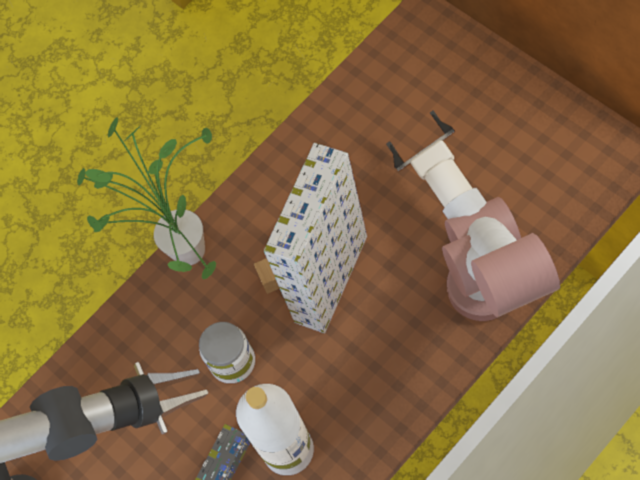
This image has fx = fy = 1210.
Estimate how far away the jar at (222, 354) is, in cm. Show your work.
Actual size: about 7.9 cm
Edges: (207, 365), (246, 339)
Size in pixels = sqrt((246 - 207)^2 + (365 - 339)^2) = 47 px
Distance = focal length * actual size / size in pixels = 1210 * 7.9 / 47 = 203.4 cm
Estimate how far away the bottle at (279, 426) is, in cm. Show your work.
Actual size: about 8.6 cm
Edges: (251, 442), (299, 416)
Size in pixels = sqrt((299 - 251)^2 + (442 - 416)^2) = 55 px
Distance = focal length * actual size / size in pixels = 1210 * 8.6 / 55 = 189.2 cm
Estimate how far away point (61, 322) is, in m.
3.069
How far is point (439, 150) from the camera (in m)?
2.099
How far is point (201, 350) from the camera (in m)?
2.049
